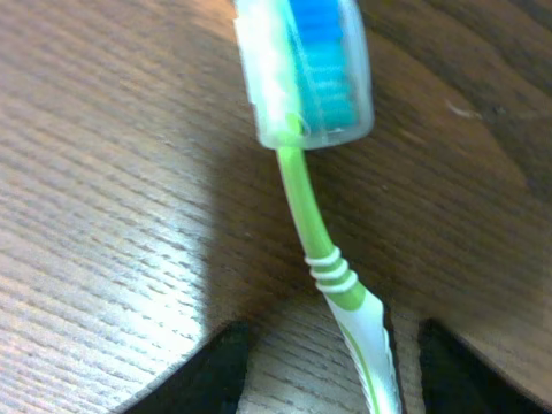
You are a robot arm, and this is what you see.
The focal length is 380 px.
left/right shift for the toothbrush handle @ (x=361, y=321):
10 mm to the right
